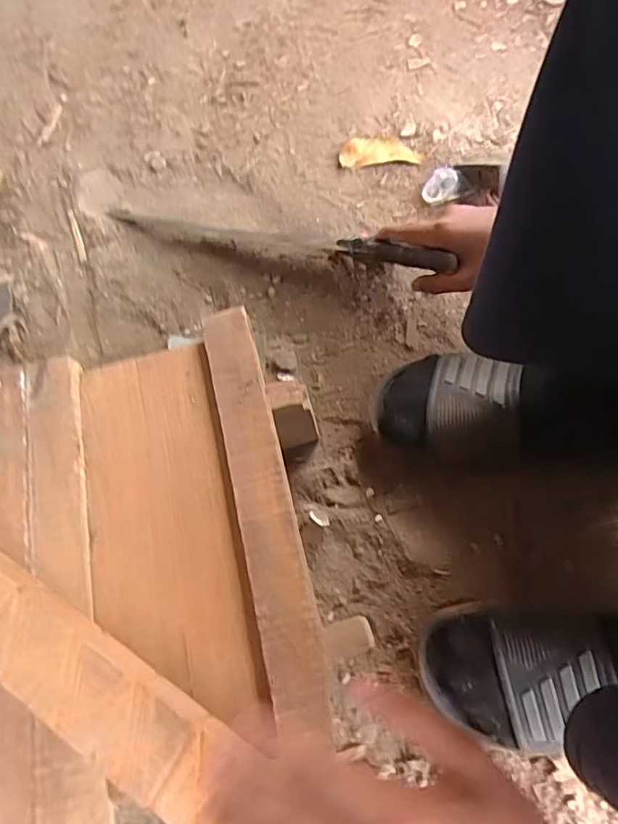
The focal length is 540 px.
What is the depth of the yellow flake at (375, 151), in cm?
69.2
